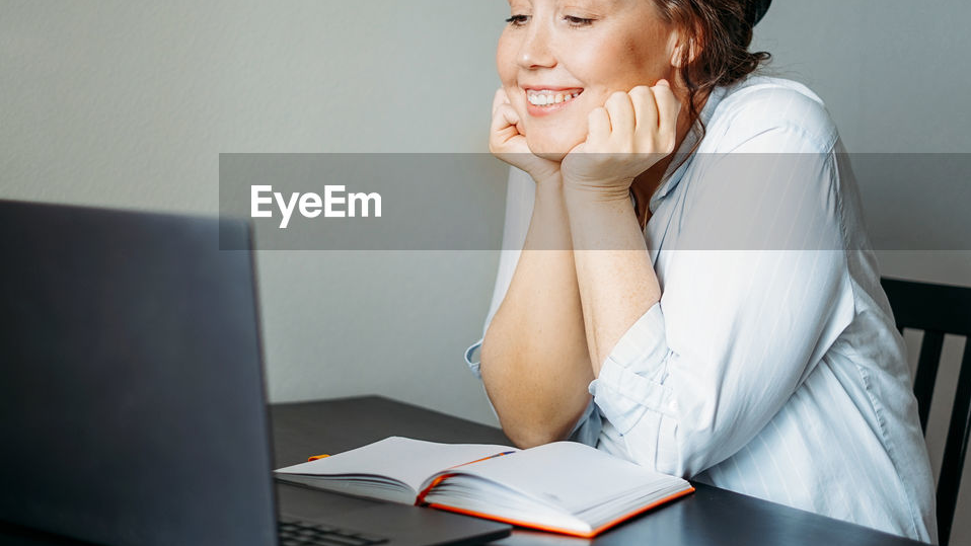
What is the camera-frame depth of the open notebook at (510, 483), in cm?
89.9
